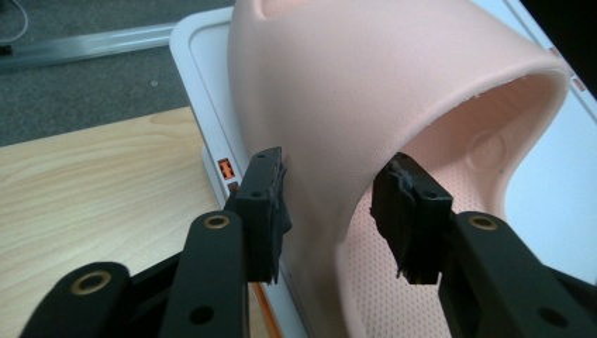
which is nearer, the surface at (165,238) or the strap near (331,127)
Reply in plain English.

Comparing the surface at (165,238) with the strap near (331,127), the nearer to the camera is the strap near (331,127).

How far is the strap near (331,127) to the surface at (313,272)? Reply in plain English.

The Euclidean distance from the strap near (331,127) to the surface at (313,272) measures 4.8 centimeters.

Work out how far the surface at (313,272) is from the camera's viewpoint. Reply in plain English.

The camera is separated from the surface at (313,272) by 10.2 centimeters.

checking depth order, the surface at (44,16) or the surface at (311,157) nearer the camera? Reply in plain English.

Between the surface at (44,16) and the surface at (311,157), the one that comes first in depth is the surface at (311,157).

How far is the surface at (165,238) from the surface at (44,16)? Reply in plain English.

The surface at (44,16) lies at a distance from the surface at (165,238) of about 120.1 centimeters.

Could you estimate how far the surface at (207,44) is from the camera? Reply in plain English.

From where the picture was taken, the surface at (207,44) is about 16.4 centimeters away.

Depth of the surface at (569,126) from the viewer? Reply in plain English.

The surface at (569,126) has a depth from the camera of 19.3 centimeters.

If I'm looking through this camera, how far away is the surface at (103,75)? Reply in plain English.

The range from the camera to the surface at (103,75) is 100.5 centimeters.

